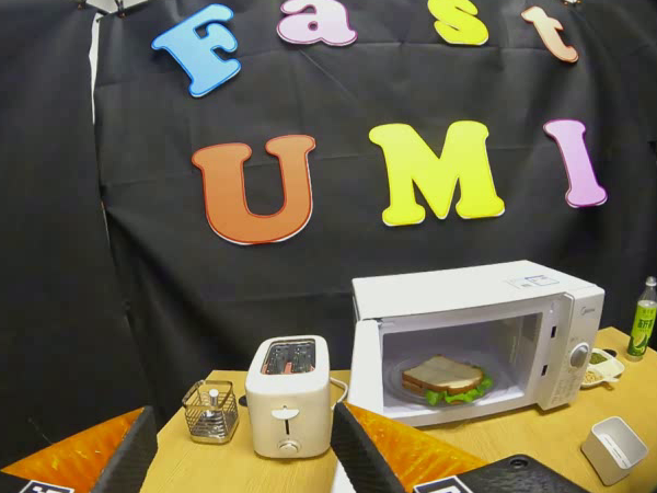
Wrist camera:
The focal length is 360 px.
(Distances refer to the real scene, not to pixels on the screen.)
Query: distance between the spot at pixel (366, 245) and the spot at pixel (252, 417)?
Result: 54.2 cm
Query: Identify the one closer to the camera: the spot at pixel (263, 300) or the spot at pixel (252, 417).
Result: the spot at pixel (252, 417)
Query: I'd like to know how much farther the spot at pixel (103, 114) is than the spot at pixel (11, 44) from where the camera is.
Result: 31.4 cm
Query: What's the difference between how far the spot at pixel (441, 430) is and how far the spot at pixel (392, 436) is from the camera?
Result: 37.6 cm
Query: i need the depth for the spot at pixel (366, 245)
Result: 85.4 cm
